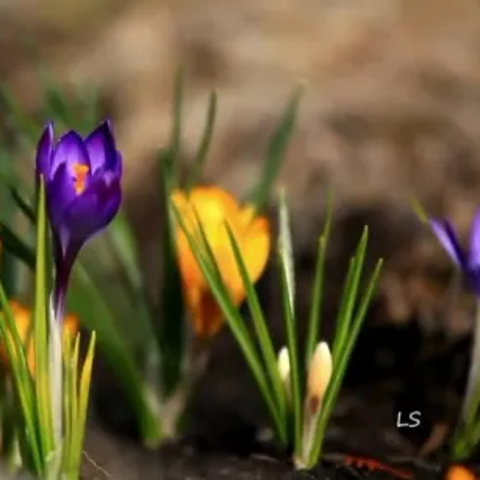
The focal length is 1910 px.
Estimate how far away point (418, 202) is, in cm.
84.2
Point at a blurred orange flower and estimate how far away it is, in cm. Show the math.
Position in the image: (221, 247)
Endpoints: (211, 335), (222, 189)
Size in the image = sqrt((222 - 211)^2 + (335 - 189)^2) = 146 px
True size: about 5.1 cm
Depth = focal length * true size / size in the image = 1910 * 5.1 / 146 = 66.7 cm
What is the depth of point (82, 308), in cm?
71.9
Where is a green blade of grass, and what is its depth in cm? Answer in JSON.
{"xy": [0, 322], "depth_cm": 58.9}
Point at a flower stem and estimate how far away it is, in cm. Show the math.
Position in the image: (57, 363)
Endpoints: (55, 288), (58, 454)
Size in the image = sqrt((58 - 55)^2 + (454 - 288)^2) = 166 px
True size: about 5.1 cm
Depth = focal length * true size / size in the image = 1910 * 5.1 / 166 = 58.7 cm
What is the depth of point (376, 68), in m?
1.034
